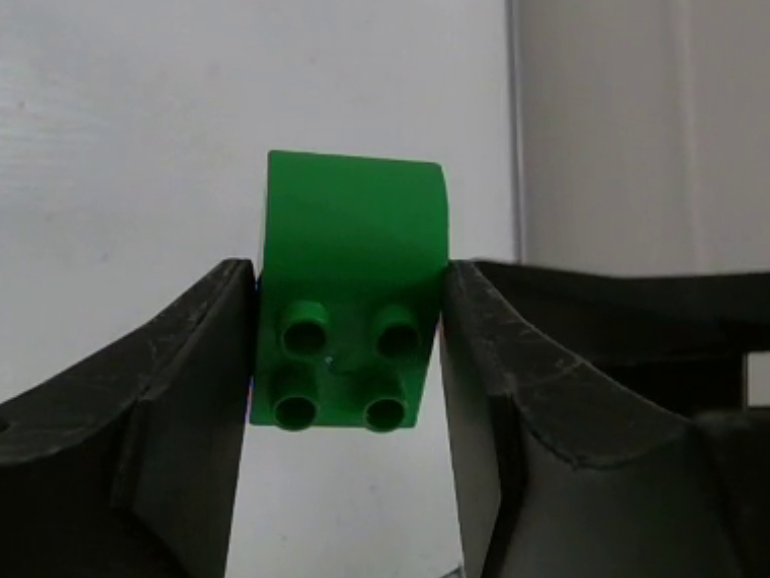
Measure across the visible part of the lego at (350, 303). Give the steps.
Actual size ≈ 4.8 cm
Edges: (342, 426), (361, 159)
Size in pixels = sqrt((361 - 342)^2 + (426 - 159)^2) = 268 px
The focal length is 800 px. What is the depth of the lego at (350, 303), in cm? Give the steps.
Distance = focal length * actual size / size in pixels = 800 * 4.8 / 268 = 14.3 cm
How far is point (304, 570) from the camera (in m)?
0.484
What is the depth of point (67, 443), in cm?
6.4
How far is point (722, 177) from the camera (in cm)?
71.9
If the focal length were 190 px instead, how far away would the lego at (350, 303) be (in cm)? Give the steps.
Distance = focal length * actual size / size in pixels = 190 * 4.8 / 268 = 3.4 cm
